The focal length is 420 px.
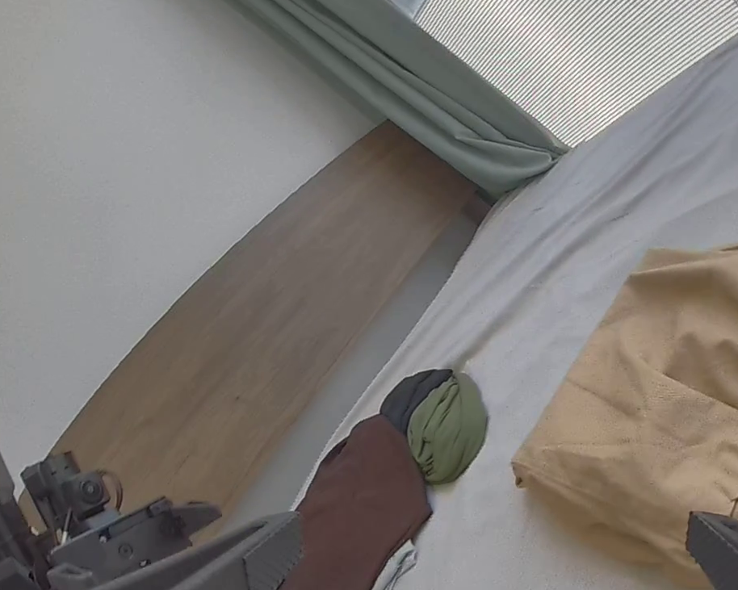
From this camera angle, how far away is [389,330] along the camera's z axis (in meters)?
1.128

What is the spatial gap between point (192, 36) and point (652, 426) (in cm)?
164.7

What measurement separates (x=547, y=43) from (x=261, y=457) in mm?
1257

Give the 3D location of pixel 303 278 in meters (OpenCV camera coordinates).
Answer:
(-0.170, -0.041, 1.101)

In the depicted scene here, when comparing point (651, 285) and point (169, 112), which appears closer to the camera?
point (651, 285)

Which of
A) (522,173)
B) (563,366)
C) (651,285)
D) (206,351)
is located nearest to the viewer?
(651,285)

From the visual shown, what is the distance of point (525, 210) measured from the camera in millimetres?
955

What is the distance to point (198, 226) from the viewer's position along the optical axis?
3.583 feet

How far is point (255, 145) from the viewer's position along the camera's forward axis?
4.016 ft

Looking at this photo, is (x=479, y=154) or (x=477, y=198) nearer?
(x=479, y=154)

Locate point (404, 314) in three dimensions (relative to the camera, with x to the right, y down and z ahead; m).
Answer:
(0.094, 0.053, 1.157)

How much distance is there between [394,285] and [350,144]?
19.23 inches

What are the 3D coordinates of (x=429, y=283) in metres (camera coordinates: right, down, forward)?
(0.175, -0.033, 1.216)

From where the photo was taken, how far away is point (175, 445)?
878 mm

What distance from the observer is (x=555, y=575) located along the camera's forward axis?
216mm

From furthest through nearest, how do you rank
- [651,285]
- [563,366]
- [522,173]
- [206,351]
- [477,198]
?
[477,198] > [522,173] > [206,351] > [563,366] > [651,285]

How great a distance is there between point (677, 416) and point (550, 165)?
42.72 inches

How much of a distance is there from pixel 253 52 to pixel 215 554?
1584mm

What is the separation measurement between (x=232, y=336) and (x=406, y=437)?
0.614m

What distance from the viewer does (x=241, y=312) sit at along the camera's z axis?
102.7cm

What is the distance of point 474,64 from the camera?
1.108 meters

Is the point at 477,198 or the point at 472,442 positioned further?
the point at 477,198

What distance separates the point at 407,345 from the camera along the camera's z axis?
935 millimetres
